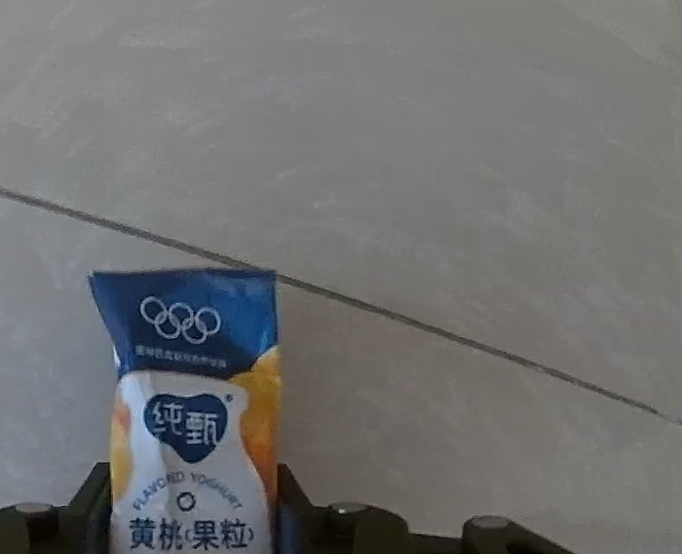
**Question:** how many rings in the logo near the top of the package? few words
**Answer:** Five interlocking rings.

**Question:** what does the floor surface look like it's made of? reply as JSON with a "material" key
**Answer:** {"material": "tile"}

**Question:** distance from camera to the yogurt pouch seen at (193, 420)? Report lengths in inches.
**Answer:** 4.5 inches

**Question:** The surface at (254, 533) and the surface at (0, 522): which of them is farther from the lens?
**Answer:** The surface at (254, 533)

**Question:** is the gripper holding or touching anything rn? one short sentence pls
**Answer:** The gripper has a yogurt package between its fingers.

